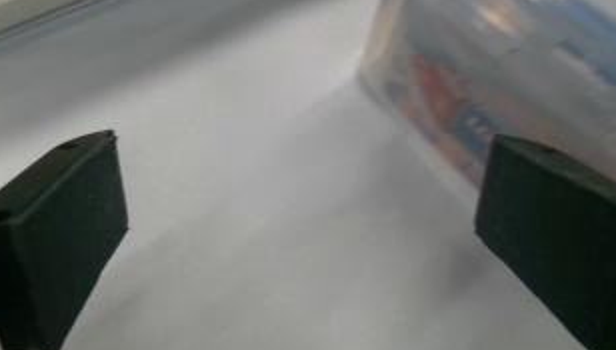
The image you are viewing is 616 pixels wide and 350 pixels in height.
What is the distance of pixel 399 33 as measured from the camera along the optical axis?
0.419ft

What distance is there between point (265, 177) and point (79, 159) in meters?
0.064

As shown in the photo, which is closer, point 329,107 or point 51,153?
point 51,153

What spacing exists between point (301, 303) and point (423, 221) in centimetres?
4.6

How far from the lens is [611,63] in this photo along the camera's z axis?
0.084 meters

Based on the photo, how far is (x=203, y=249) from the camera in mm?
122

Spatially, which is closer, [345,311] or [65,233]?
[65,233]

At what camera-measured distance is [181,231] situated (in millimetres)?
123

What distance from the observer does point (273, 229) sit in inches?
5.04

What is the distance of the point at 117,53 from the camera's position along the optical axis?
149 millimetres

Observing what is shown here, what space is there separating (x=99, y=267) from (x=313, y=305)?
58 millimetres

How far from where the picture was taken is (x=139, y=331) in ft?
0.360

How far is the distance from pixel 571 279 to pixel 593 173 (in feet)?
0.063

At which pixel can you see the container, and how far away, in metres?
(549, 55), 0.092 metres

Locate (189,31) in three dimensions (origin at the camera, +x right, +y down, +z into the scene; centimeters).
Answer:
(-4.5, -5.4, 15.8)

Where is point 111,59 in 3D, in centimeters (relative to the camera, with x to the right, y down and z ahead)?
(-7.0, -4.1, 14.8)

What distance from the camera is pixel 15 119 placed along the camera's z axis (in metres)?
0.132

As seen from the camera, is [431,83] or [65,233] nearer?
[65,233]
